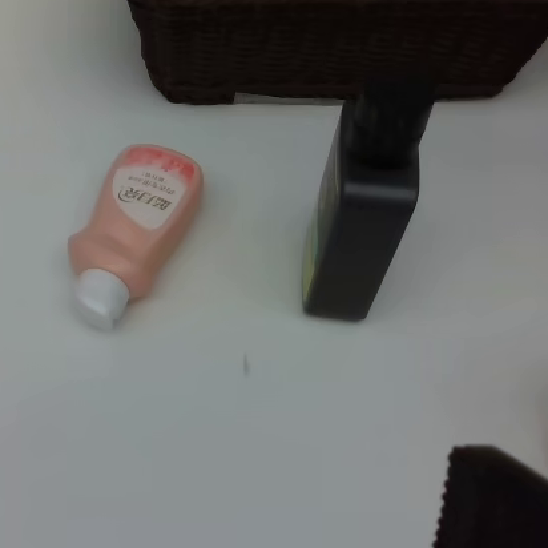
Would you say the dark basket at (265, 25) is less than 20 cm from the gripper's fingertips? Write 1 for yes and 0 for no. 0
